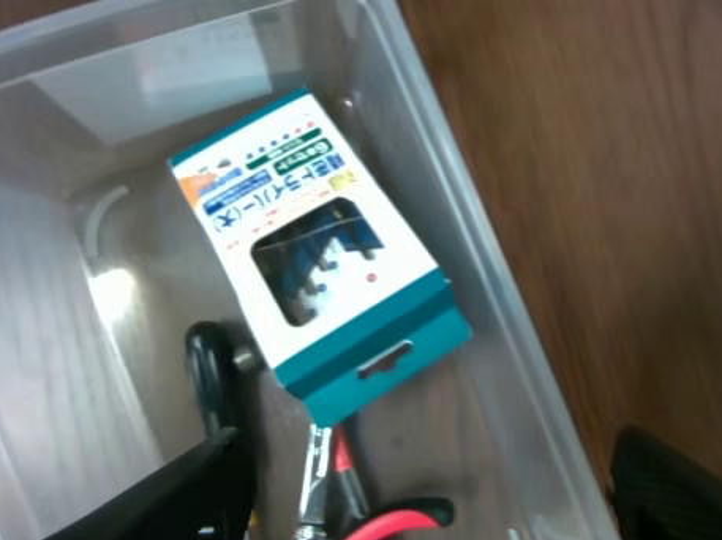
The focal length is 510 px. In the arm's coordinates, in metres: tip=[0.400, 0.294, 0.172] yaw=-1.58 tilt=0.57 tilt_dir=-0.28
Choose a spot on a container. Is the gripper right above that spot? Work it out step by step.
Container: at (71, 269)
Going straight down, the gripper lands at: (377, 403)
Error right in the picture: about -0.148 m
Error up in the picture: about 0.059 m
Picture right, in the arm's axes = (cos(yaw), sin(yaw)) = (cos(-1.58), sin(-1.58)) = (-0.009, -1.000)
Picture up, in the arm's axes = (-sin(yaw), cos(yaw)) = (1.000, -0.009)
Move = error right * picture right + error up * picture up = -0.148 * (-0.009, -1.000) + 0.059 * (1.000, -0.009) = (0.060, 0.147) m
Target = tip + move = (0.400, 0.294) + (0.060, 0.147) = (0.460, 0.441) m
Length of the move = sqrt(0.060^2 + 0.147^2) = 0.159 m
Lined up (within 0.02 m)? 0.159 >= 0.02, so no
